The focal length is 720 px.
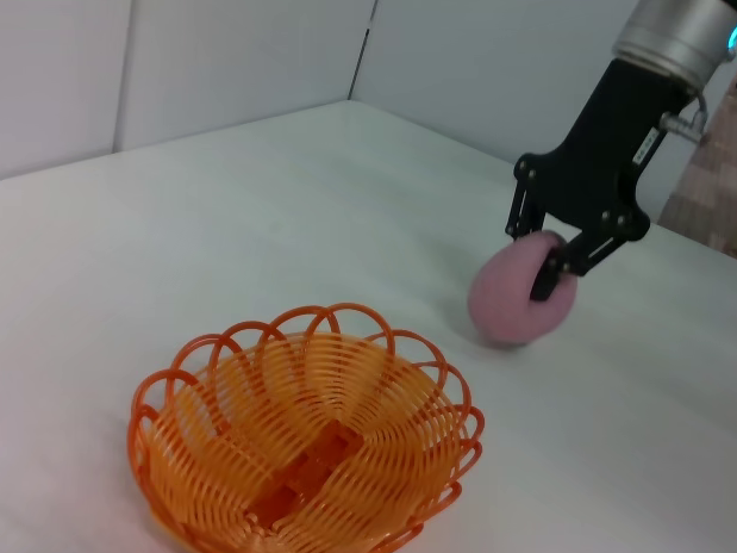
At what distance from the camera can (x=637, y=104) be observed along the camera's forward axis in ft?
1.25

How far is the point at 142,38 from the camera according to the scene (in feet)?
1.67

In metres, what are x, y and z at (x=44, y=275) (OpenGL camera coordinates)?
(-0.173, 0.000, -0.387)

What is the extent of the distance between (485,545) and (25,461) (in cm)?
19.0

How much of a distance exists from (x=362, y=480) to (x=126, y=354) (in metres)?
0.13

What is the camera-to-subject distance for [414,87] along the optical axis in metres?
0.83

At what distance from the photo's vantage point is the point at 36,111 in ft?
1.51

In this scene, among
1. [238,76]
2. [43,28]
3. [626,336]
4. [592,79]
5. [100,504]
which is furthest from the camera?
[592,79]

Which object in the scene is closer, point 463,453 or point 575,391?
point 463,453

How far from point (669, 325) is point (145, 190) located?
402 millimetres

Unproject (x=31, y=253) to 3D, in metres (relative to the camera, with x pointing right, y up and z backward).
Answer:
(-0.186, 0.013, -0.401)

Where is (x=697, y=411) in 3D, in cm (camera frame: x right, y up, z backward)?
(20.6, -8.5, -46.2)

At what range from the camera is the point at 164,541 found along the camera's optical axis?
27.0 cm

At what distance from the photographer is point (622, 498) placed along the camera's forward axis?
0.37 metres

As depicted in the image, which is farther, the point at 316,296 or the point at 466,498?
the point at 316,296

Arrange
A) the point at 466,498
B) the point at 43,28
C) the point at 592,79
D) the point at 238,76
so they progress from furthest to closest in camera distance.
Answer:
the point at 592,79 → the point at 238,76 → the point at 43,28 → the point at 466,498

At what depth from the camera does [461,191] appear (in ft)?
2.28

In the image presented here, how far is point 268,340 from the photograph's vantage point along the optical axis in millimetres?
334

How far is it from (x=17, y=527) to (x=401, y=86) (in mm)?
678

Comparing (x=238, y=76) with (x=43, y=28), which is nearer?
(x=43, y=28)

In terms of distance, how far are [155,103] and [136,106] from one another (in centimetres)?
2.0

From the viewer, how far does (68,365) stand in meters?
0.33

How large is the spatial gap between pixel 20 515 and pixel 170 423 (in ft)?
0.20
